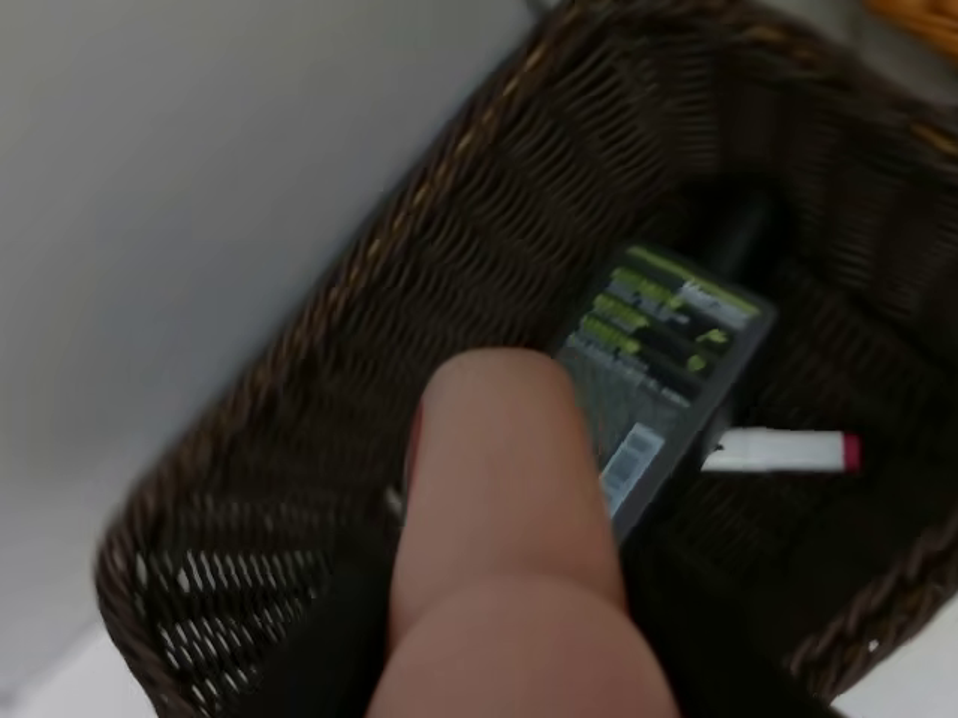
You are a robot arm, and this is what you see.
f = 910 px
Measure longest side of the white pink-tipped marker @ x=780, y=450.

4.8 cm

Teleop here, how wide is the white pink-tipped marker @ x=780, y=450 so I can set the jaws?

1.5 cm

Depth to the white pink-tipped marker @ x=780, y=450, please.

31.6 cm

